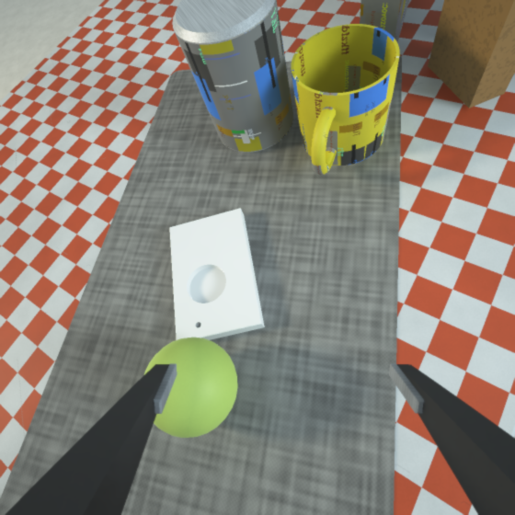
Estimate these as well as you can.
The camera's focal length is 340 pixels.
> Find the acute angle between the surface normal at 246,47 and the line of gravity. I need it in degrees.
90
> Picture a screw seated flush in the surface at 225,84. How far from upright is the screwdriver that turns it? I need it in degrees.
90
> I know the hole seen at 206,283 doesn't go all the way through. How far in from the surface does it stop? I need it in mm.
6
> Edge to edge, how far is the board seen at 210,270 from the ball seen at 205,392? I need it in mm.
9
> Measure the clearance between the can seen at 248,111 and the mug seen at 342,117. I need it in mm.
10
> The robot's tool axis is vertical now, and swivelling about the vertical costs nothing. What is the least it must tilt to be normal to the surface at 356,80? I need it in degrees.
89
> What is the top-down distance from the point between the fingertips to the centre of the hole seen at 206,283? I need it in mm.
105
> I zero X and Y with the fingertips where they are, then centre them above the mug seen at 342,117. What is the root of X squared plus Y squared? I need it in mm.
217
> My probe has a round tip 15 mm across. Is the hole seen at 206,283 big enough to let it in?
Yep.
